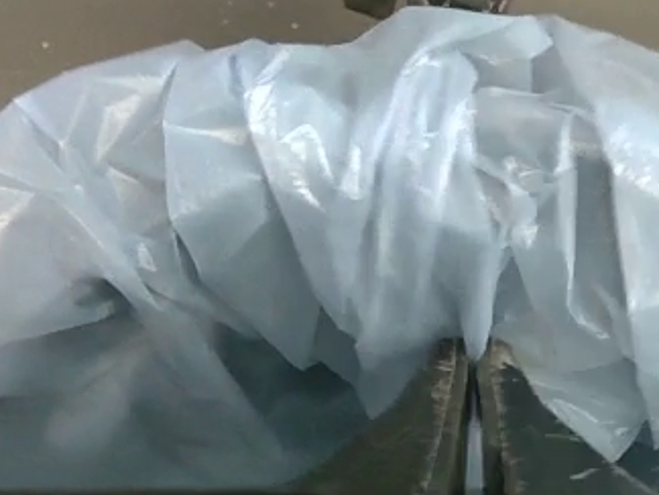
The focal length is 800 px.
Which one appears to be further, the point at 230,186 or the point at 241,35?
the point at 241,35

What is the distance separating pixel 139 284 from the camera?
0.139m

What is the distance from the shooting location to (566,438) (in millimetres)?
93

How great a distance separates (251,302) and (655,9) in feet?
1.059

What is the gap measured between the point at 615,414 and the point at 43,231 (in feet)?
0.323

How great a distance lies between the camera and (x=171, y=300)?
0.144m

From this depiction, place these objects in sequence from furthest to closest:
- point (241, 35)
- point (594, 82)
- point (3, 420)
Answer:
point (241, 35)
point (3, 420)
point (594, 82)

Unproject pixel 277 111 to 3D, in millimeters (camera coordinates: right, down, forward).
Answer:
(-8, -21, 126)

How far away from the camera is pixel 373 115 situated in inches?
4.85

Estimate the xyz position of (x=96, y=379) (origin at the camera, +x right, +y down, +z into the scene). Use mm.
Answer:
(-42, 24, 154)

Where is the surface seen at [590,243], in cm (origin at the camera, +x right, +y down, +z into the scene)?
(4.1, -0.1, 12.0)

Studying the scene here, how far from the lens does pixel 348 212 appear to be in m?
0.124

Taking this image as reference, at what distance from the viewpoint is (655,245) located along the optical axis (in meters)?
0.115

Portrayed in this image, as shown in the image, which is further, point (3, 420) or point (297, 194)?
point (3, 420)

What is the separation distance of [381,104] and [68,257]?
5.6cm

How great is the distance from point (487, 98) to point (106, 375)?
8.6 cm

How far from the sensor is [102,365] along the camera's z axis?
6.03 inches

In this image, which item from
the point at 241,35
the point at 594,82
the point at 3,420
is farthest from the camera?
the point at 241,35

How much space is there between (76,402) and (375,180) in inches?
2.83

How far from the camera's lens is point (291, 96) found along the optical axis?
127mm

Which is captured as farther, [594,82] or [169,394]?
[169,394]

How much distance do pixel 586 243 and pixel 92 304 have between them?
83 millimetres

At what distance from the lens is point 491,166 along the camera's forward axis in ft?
0.402
